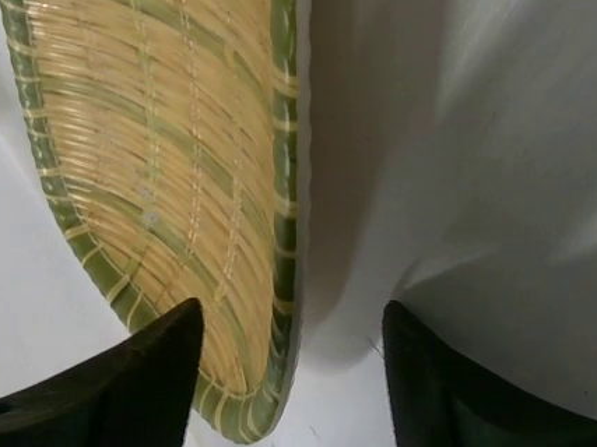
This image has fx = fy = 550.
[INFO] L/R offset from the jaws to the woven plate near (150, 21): 4 cm left.
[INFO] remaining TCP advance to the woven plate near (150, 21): 8 cm.
